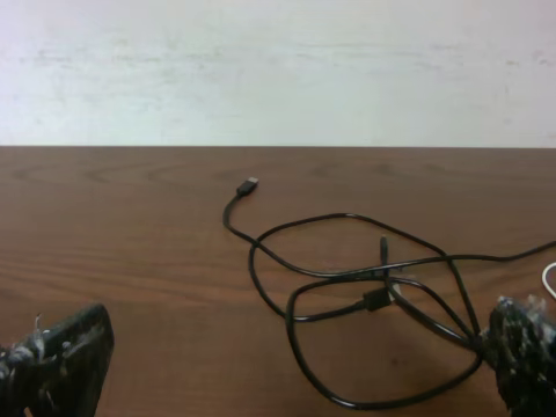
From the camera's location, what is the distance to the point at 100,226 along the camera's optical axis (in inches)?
17.27

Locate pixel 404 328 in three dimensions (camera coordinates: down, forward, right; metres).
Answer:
(0.095, 0.295, 0.101)

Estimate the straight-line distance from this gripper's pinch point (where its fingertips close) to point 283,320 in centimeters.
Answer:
22.2

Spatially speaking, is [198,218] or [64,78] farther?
[64,78]

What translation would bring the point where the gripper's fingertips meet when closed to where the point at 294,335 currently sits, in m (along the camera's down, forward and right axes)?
(0.065, 0.201, 0.010)

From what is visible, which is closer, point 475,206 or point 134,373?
point 134,373

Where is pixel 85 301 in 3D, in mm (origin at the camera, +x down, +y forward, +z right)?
(82, 338, -170)

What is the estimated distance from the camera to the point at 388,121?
0.57m

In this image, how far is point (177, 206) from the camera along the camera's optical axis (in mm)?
466

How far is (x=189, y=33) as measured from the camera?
0.53 metres

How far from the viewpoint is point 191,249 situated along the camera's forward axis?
1.295 feet

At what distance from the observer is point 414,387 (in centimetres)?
25.3

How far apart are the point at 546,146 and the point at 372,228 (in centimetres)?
37.2

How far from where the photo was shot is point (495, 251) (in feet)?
1.21

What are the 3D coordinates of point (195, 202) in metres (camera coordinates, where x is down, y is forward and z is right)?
(-0.008, 0.475, -0.103)

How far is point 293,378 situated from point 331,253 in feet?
0.47

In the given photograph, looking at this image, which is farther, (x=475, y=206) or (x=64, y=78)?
(x=64, y=78)

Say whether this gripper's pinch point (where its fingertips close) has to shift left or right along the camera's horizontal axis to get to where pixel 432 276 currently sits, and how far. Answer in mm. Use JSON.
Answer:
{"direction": "right", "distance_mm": 140}

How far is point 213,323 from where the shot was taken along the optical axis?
309 mm

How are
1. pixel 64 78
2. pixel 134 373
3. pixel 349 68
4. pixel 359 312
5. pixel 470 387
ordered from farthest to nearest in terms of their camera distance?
pixel 64 78, pixel 349 68, pixel 359 312, pixel 134 373, pixel 470 387

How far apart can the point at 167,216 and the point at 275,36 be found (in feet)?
0.95

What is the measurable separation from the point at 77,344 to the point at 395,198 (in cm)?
42.8

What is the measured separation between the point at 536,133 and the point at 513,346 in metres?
0.61

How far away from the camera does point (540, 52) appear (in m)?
0.50

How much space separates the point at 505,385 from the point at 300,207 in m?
0.37

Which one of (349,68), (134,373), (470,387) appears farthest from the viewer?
(349,68)

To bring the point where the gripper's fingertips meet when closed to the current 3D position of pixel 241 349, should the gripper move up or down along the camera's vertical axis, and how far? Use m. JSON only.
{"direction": "down", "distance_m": 0.073}
